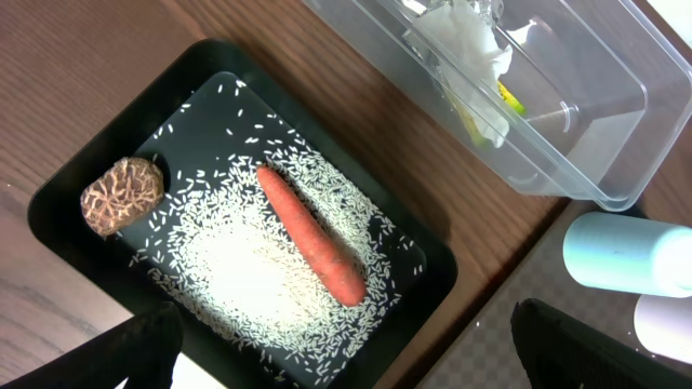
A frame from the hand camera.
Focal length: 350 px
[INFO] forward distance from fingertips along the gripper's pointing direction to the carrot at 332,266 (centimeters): 15.3
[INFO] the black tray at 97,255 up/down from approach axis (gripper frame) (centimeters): 8.6 down
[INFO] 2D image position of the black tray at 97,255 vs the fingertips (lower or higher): higher
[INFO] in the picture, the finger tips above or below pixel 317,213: below
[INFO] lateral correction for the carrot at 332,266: left
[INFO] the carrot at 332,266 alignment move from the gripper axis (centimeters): 1.1 left, 10.0 down
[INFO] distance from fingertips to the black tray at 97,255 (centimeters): 25.5
